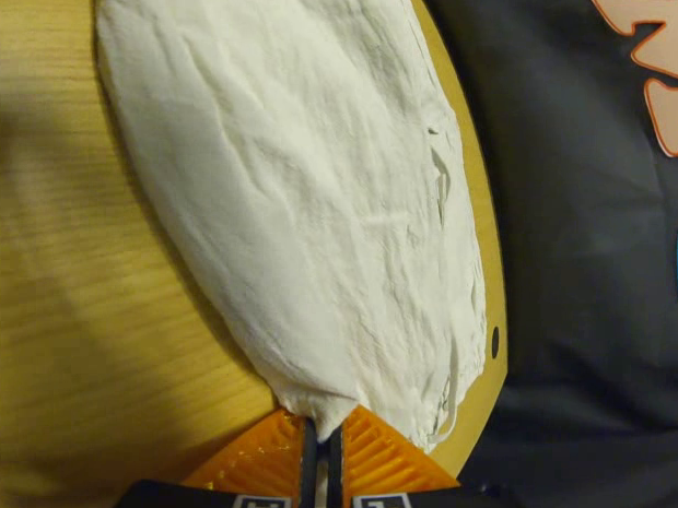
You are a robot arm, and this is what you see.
- Compute the depth of the spot at [564, 233] in camera coordinates. I need it in millimeters.
- 518 mm
- what depth is the spot at [526, 396] at
I need it in millimeters.
- 613 mm
- How far is the spot at [257, 364] from me, looking through this camera, in millimeters?
- 108 mm
- Camera distance of the spot at [232, 36], in millimeters?
- 99 mm
- Is the spot at [35, 282] more distant from the camera than 130 mm? True or false?
- false
- How far into the scene is the spot at [317, 361], counting from the camera, in millimeters?
- 115 mm
